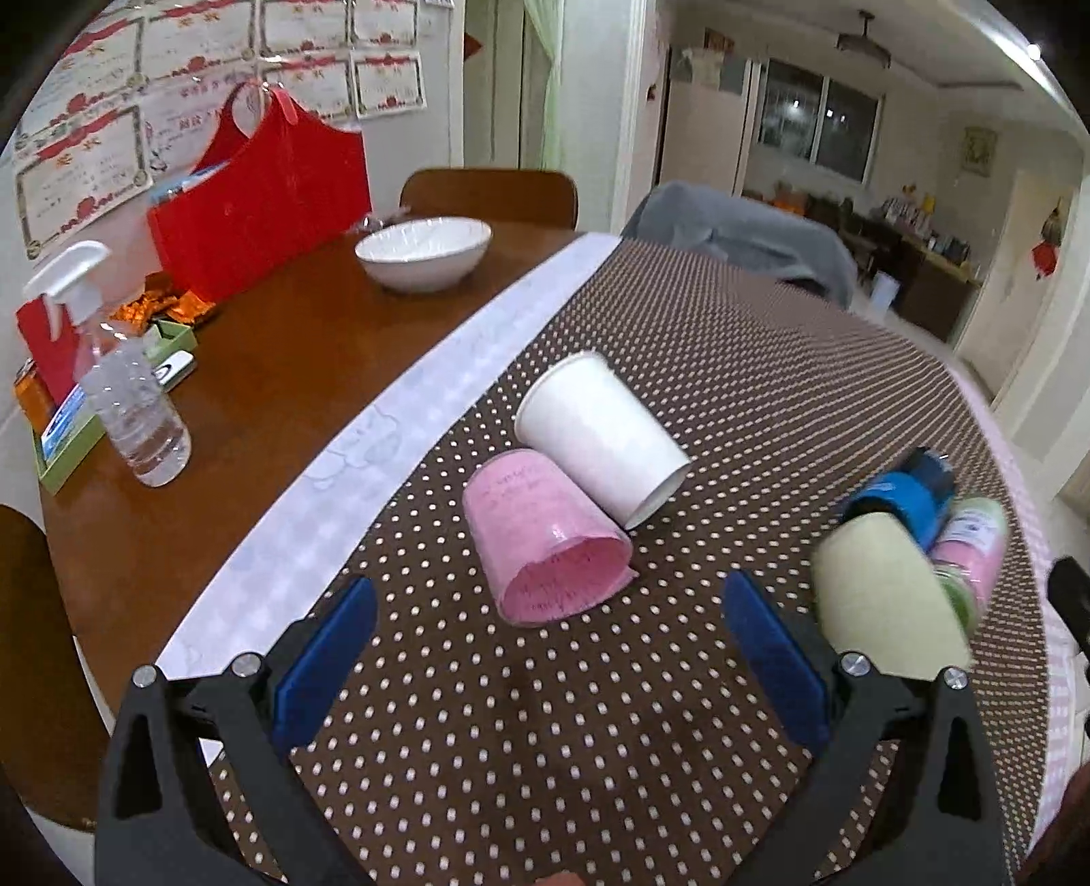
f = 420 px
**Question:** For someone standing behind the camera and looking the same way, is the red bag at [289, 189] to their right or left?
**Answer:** left

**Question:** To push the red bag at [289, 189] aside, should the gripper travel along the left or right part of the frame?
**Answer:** left

